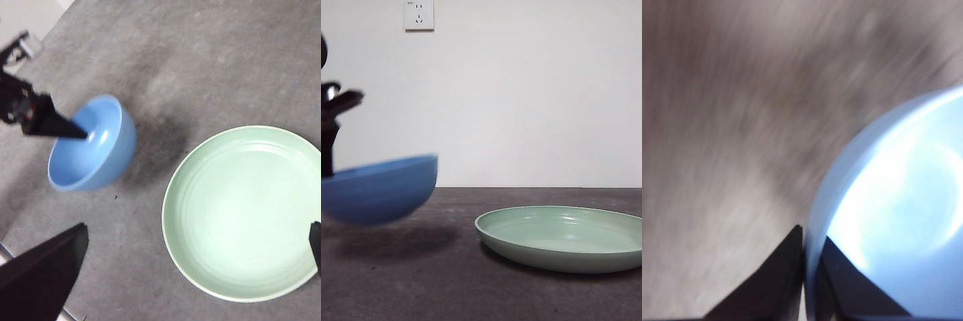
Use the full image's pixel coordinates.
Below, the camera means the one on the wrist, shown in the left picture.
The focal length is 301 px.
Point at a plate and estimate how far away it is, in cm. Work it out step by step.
Pixel: (252, 210)
Edge pixels: (206, 292), (294, 133)
Size in pixels = √((294 − 206)² + (292 − 133)²) = 182 px
Physical size ≈ 19.7 cm
Depth = focal length × physical size ÷ size in pixels = 301 × 19.7 ÷ 182 = 32.6 cm
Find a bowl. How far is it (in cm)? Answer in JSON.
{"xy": [93, 143], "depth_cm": 44.7}
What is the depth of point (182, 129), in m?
0.444
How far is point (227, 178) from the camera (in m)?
0.373
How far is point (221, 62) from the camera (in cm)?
47.5
